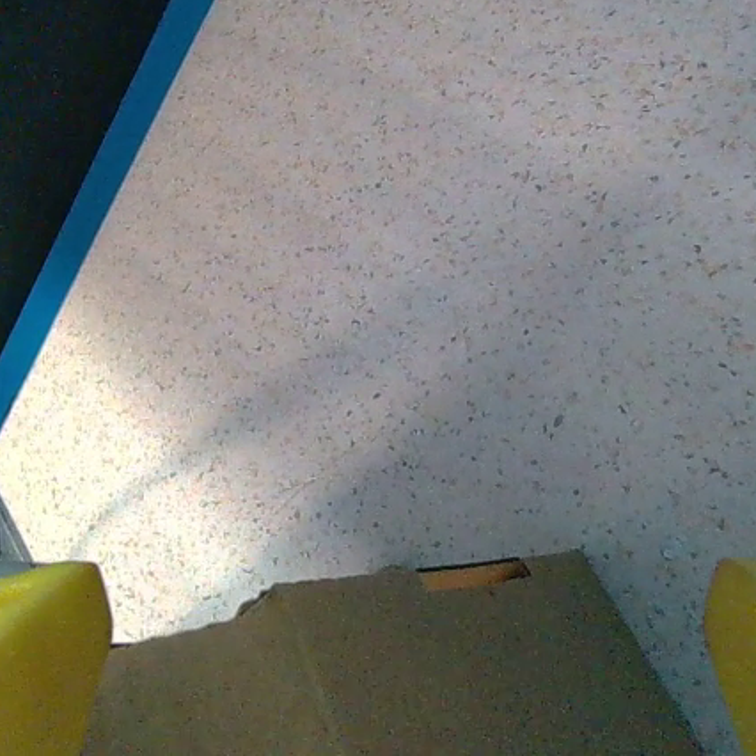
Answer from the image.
Q1. Based on this wrist cam shot, is the cardboard at 511,657 left of where the TCP is now? Answer yes or no.
A1. No

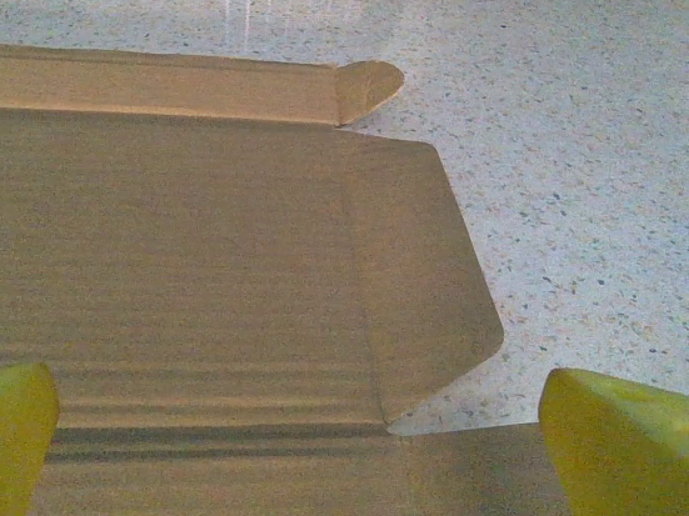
Q2. Based on this wrist cam shot, is the cardboard at 243,281 left of where the TCP is now? Answer yes or no.
A2. Yes

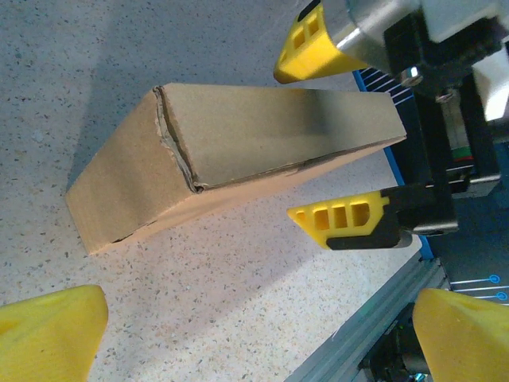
Q3. Based on this wrist cam shot, is the cardboard at 199,150 left of where the TCP is now? Answer yes or no.
A3. Yes

